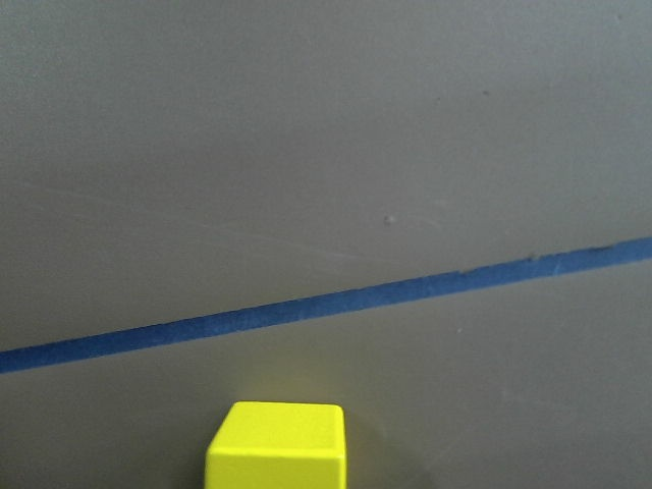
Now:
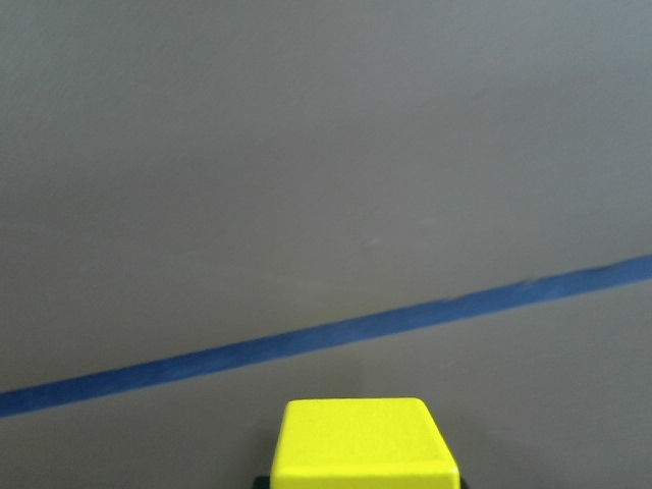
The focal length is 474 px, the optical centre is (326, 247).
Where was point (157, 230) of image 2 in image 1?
[204, 201]
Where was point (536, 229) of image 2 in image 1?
[544, 210]
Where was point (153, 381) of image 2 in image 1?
[195, 335]
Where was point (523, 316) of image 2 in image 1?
[529, 289]
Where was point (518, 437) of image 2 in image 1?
[522, 399]
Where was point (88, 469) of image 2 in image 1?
[134, 412]
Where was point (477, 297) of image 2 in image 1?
[488, 270]
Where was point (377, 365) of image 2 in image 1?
[395, 328]
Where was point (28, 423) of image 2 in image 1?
[83, 368]
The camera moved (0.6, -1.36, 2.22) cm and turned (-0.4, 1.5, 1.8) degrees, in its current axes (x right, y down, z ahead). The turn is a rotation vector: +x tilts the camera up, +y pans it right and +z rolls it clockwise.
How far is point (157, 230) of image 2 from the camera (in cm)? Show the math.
Match in image 1: (204, 201)
Lens distortion: small
With the camera's turn undone = (204, 201) rotated by (0.4, -1.5, -1.8) degrees = (189, 201)
Shift in x = 189 - 157 = 32 px
Pixels from centre = 189 - 326 = -137 px
Depth = (focal length * move right - pixels from centre * move ahead) / shift = (474 * 0.6 - (-137) * 2.22) / 32 = (284.4 - (-304.14)) / 32 = 588.54 / 32 = 18.4 cm
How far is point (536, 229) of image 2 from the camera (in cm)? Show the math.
Match in image 1: (544, 210)
Lens distortion: small
With the camera's turn undone = (544, 210) rotated by (0.4, -1.5, -1.8) degrees = (528, 201)
Shift in y = 201 - 229 = -28 px
Pixels from centre = 201 - 247 = -46 px
Depth = (focal length * move down - pixels from centre * move ahead) / shift = (474 * (-1.36) - (-46) * 2.22) / (-28) = (-644.64 - (-102.12)) / (-28) = -542.52 / (-28) = 19.4 cm
